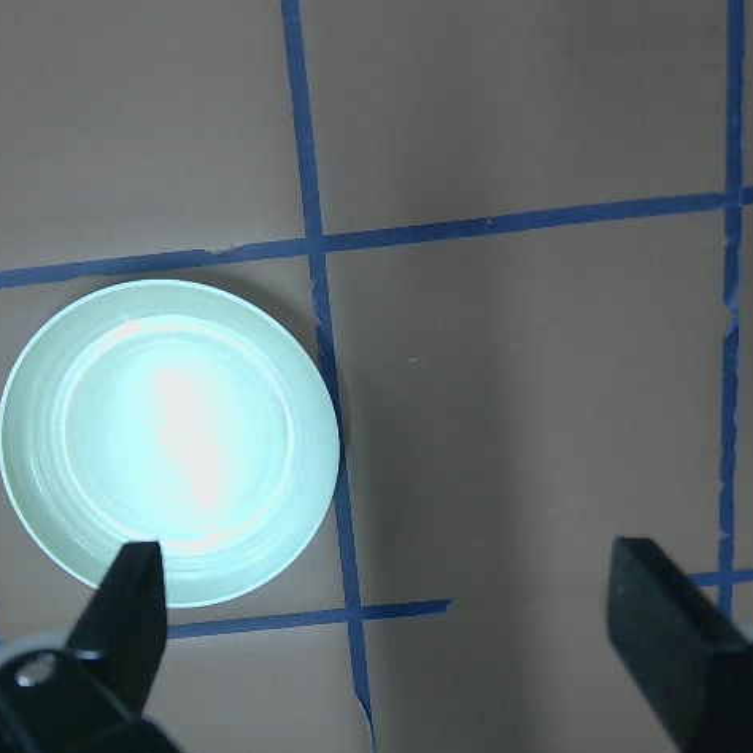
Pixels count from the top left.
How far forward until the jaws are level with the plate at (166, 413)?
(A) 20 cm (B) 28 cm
(B)

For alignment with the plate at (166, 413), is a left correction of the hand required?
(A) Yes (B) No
(A)

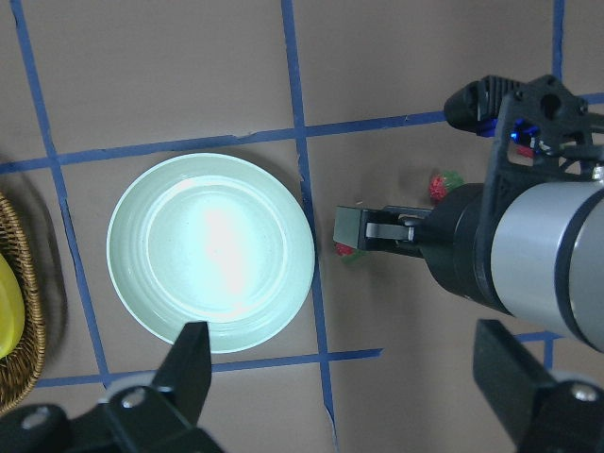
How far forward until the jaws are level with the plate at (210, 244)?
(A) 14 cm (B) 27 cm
(B)

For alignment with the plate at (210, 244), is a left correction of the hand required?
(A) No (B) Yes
(B)

